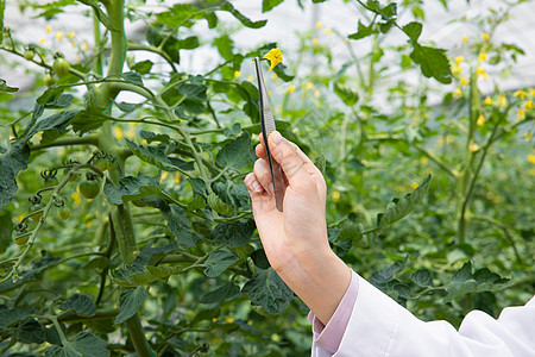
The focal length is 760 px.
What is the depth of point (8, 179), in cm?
76.6
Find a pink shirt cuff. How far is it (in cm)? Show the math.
Pixel: (337, 320)
Endpoints: (321, 345), (358, 279)
Size in the image = √((358 − 321)² + (345 − 279)²) = 76 px
Physical size ≈ 6.8 cm
Depth = focal length × physical size ÷ size in the image = 760 × 6.8 ÷ 76 = 68.0 cm
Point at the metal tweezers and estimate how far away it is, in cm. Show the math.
Pixel: (265, 133)
Endpoints: (256, 57), (281, 211)
Size in the image = √((281 − 256)² + (211 − 57)²) = 156 px
Physical size ≈ 13.3 cm
Depth = focal length × physical size ÷ size in the image = 760 × 13.3 ÷ 156 = 64.8 cm
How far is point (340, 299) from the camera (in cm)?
68.7
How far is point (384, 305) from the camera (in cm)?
69.2
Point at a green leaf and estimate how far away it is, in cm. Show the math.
Pixel: (158, 157)
Endpoints: (126, 144), (192, 169)
Size in the image = √((192 − 126)² + (169 − 144)²) = 71 px
Physical size ≈ 7.2 cm
Depth = focal length × physical size ÷ size in the image = 760 × 7.2 ÷ 71 = 77.1 cm
